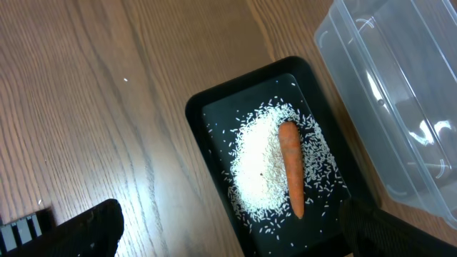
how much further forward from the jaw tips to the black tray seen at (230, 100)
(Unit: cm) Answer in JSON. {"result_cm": 26.6}
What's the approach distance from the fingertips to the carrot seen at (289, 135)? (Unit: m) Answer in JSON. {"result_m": 0.218}
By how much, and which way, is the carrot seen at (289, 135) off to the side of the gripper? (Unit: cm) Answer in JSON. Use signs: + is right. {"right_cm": 8.3}
